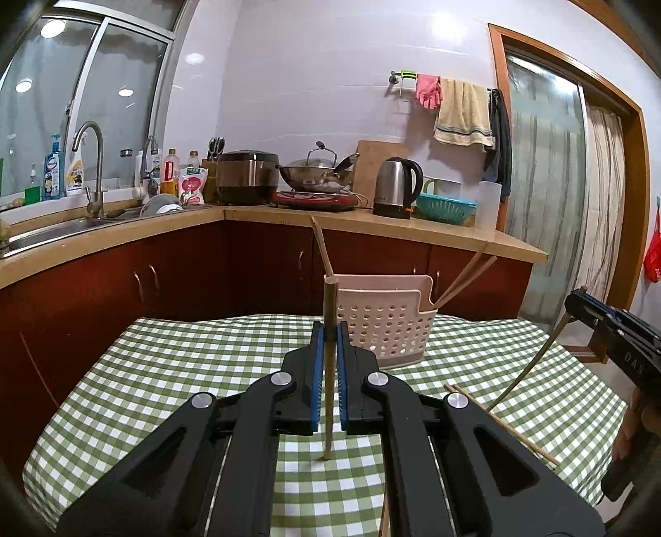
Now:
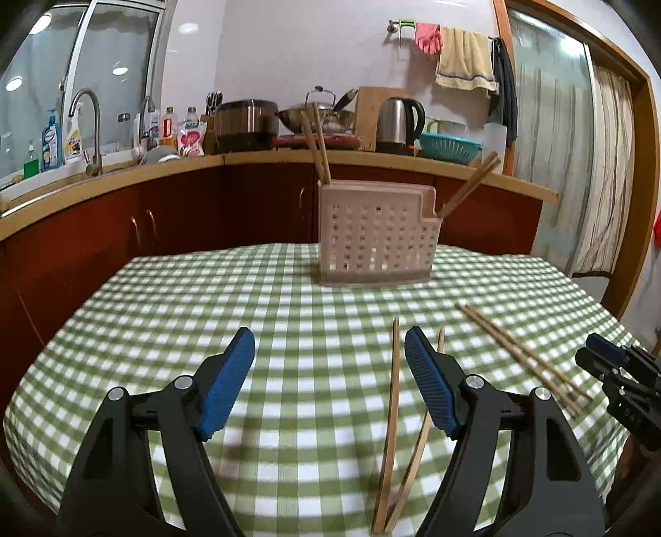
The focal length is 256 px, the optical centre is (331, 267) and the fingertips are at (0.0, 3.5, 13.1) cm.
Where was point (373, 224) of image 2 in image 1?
[374, 321]
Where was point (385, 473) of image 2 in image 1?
[382, 531]
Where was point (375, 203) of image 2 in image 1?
[376, 302]
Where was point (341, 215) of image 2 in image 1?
[346, 313]
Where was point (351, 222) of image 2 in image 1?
[355, 320]
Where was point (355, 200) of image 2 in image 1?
[358, 300]
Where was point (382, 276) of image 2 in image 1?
[380, 362]
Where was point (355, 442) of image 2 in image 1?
[359, 510]
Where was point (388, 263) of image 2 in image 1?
[386, 351]
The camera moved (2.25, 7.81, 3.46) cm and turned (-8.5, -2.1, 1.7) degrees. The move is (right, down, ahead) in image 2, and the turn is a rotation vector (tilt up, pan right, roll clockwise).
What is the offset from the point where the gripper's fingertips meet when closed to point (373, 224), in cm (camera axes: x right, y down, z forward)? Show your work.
Match in image 1: (374, 321)
Lens distortion: small
With the camera's turn undone = (374, 321) rotated by (8.5, 2.1, -1.7) degrees = (384, 281)
Disparity in y = 281 − 224 = 57 px
Pixels from centre = 281 − 267 = 14 px
Depth = (focal length × move down − pixels from centre × move ahead) / disparity = (256 × 7.81 − 14 × 3.46) / 57 = (1999.36 − 48.44) / 57 = 1950.92 / 57 = 34.2 cm
Right of the camera ≈ 5.8 cm
Down from the camera ≈ -5.7 cm
Offset = (right, down, depth) − fingertips = (5.8, -5.7, 34.2) − (0.0, 3.5, 13.1) = (5.8, -9.2, 21.1) cm
If I closed now, would that point be between the fingertips? no
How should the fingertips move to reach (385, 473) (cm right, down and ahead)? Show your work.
Match in image 1: (382, 531)
Lens distortion: too large to triangulate
Estimated depth ≈ 13.5 cm
Right of the camera ≈ 3.9 cm
Down from the camera ≈ 14.7 cm
Offset = (right, down, depth) − fingertips = (3.9, 14.7, 13.5) − (0.0, 3.5, 13.1) = (3.9, 11.2, 0.4) cm
If I closed now, would that point be between the fingertips? no
